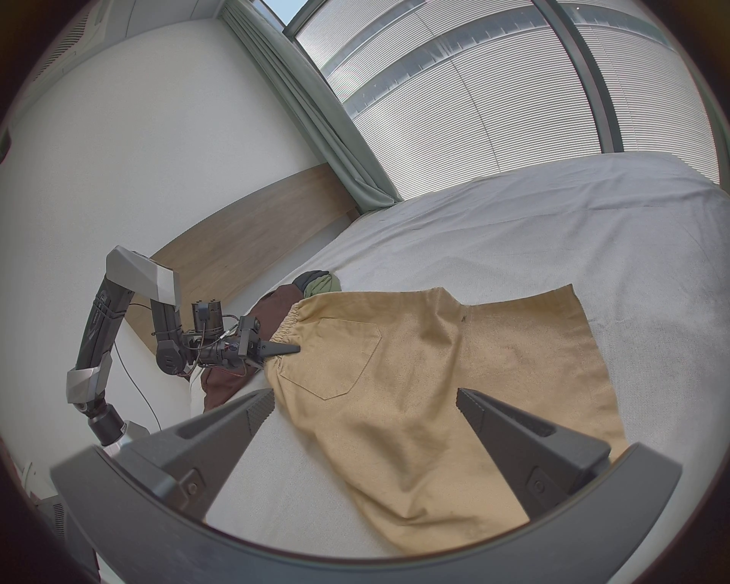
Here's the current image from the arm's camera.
[request] For this image, determine the depth of point column 394, row 143. Measure in cm. No need to be exact. Don't use digits.
[reply] one hundred three centimetres
[request] how far away is point column 349, row 396 from the camera in this shot
Measure in cm. No need to be exact. Don't use digits.
[reply] twenty centimetres
[request] Depth to point column 432, row 348, please. Measure in cm. No need to be exact. Don't use digits.
[reply] twenty centimetres
